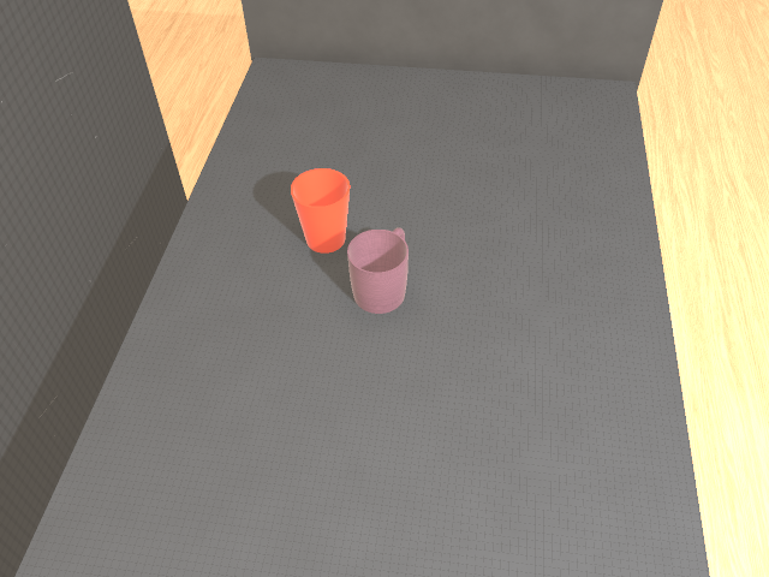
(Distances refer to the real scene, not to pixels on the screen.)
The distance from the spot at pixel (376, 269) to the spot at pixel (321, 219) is 0.095 m.
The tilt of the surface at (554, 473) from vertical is 90°.
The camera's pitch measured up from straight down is 41°.
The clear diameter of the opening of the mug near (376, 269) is 0.068 m.
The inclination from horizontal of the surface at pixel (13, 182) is 90°.
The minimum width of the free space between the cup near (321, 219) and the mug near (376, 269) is 0.049 m.
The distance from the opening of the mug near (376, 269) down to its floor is 0.073 m.
